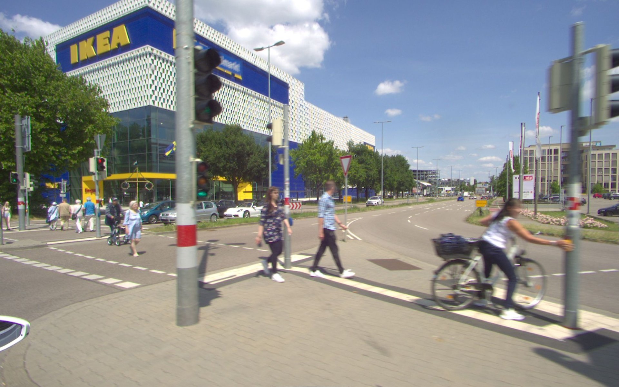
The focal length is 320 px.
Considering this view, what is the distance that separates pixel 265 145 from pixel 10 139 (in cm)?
2705

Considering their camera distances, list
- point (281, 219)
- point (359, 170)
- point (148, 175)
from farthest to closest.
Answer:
point (359, 170) → point (148, 175) → point (281, 219)

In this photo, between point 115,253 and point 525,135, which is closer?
point 115,253

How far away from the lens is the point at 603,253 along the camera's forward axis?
10.0 m

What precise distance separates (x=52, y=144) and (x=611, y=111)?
39.5 metres

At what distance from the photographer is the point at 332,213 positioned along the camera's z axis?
6252 millimetres

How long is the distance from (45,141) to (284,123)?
1311 inches

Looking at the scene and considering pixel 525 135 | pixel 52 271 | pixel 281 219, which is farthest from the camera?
pixel 525 135

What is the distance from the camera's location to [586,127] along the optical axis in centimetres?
367

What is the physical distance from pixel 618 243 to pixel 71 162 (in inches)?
1625

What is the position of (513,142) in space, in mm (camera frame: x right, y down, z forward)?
(35512, -9484, 55173)

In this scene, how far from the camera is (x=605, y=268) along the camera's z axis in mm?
7645

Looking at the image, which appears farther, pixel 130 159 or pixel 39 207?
pixel 130 159

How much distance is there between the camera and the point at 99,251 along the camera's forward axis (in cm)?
959

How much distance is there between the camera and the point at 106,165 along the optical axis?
1308 centimetres

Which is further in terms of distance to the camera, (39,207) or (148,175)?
(148,175)

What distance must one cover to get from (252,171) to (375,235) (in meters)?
26.6

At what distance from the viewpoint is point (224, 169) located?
3885 centimetres

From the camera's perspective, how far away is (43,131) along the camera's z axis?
30791mm

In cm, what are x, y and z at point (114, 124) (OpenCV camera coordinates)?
(-2213, -815, 3585)

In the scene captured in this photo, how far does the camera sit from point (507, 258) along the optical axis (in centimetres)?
419

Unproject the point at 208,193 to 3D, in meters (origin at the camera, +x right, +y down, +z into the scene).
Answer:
(-1.20, -0.07, 3.73)

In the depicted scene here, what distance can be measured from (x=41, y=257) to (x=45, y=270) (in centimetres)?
225
